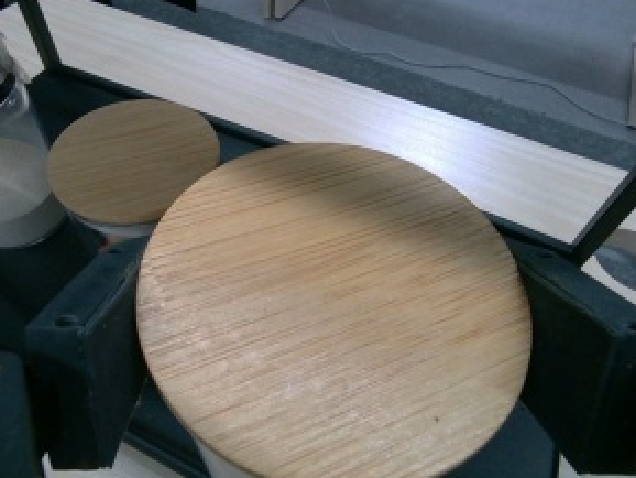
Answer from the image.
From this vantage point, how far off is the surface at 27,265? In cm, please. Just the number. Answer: 24.6
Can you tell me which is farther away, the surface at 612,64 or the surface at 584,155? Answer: surface at 612,64
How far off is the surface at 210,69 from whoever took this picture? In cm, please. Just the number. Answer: 39.1
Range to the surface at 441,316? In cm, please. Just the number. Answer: 8.4
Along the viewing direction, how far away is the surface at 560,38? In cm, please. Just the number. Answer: 183.0
